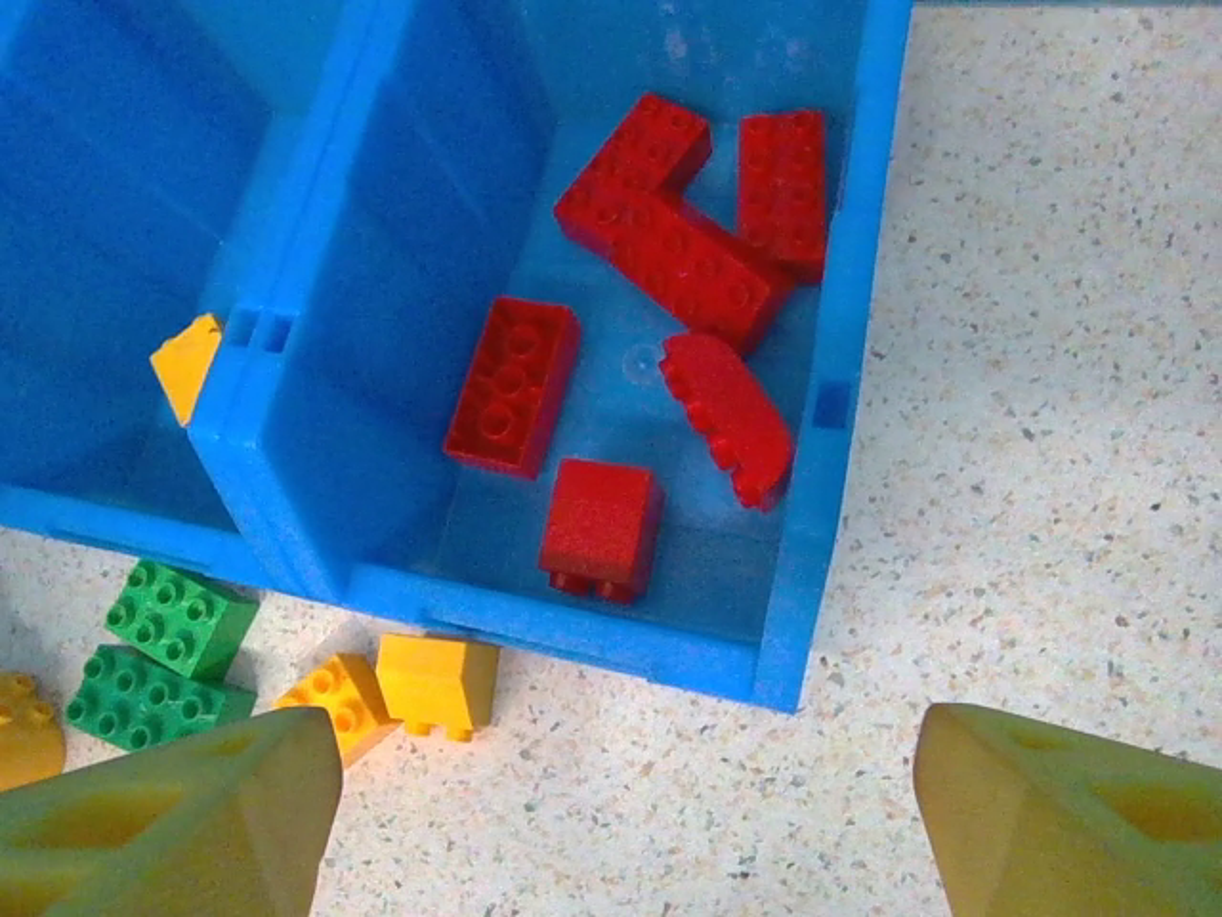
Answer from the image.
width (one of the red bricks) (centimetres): 3.7
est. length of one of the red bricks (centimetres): 6.6
